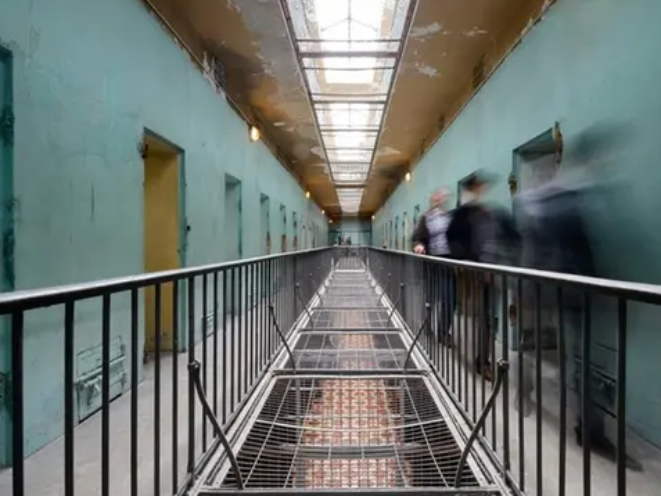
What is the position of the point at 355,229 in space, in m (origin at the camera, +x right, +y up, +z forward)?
(2.14, 1.61, 37.41)

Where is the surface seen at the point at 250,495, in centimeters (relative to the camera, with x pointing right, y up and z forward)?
(-38, -117, 219)

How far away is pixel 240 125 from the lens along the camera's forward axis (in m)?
8.08

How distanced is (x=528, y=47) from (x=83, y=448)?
17.3 ft

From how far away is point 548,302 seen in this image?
343cm

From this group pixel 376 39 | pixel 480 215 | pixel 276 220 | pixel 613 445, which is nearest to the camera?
pixel 613 445

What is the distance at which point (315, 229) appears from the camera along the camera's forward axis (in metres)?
24.0

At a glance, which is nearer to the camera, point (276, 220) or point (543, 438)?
point (543, 438)

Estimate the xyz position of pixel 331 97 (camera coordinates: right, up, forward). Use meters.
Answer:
(0.04, 2.86, 8.39)

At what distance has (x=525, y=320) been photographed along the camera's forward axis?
171 inches

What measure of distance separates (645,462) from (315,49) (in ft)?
19.6

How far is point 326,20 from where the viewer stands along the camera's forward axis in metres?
5.59

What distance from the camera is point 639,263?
2888mm

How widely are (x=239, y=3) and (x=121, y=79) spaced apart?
199 centimetres

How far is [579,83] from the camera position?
362 cm

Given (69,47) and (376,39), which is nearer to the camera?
(69,47)

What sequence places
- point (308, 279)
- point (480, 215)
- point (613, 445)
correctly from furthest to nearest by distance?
point (308, 279)
point (480, 215)
point (613, 445)

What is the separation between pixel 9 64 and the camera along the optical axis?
2.60 m

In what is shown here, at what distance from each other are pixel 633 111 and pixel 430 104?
244 inches

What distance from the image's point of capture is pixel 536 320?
176 cm

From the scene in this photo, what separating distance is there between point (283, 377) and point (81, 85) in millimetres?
2770

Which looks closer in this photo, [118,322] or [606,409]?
[606,409]

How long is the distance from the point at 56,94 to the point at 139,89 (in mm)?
1248
